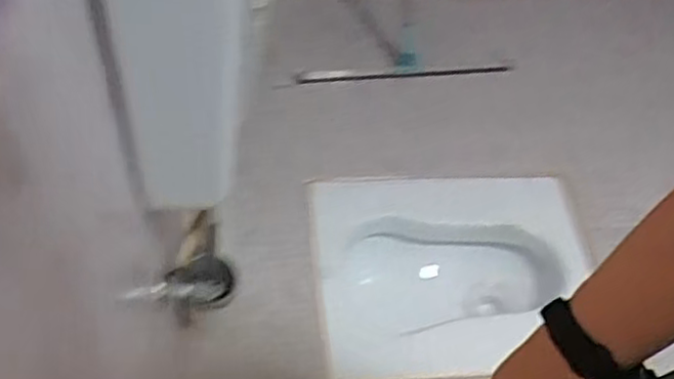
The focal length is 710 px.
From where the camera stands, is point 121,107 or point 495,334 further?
point 495,334

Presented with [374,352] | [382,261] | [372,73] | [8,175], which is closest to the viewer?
[8,175]

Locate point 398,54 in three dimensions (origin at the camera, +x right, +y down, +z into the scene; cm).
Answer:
(15.3, -33.2, 177.3)

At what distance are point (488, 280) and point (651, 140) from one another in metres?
0.498

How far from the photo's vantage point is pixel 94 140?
0.822 meters

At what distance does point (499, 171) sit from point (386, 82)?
1.354 ft

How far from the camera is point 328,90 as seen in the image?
178.4 centimetres

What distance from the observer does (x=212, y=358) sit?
1.180m

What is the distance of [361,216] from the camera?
1459mm

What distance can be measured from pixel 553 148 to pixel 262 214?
716 millimetres

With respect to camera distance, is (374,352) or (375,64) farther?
(375,64)

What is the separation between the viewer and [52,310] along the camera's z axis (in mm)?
965

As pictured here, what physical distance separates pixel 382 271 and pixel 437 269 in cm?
12.2

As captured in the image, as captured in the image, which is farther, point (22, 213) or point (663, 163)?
point (663, 163)

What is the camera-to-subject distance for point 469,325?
51.28 inches

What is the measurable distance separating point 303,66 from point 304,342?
681 millimetres

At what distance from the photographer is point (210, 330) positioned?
3.981ft

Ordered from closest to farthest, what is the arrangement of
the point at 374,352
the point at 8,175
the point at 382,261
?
1. the point at 8,175
2. the point at 374,352
3. the point at 382,261

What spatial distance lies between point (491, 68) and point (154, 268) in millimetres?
1206

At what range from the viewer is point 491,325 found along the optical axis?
4.299ft

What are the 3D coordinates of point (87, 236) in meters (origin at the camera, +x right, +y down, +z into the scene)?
(-0.324, 0.060, 0.915)

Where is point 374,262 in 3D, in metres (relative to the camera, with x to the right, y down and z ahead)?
(0.076, 0.150, 1.463)

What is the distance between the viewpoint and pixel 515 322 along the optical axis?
4.313 ft
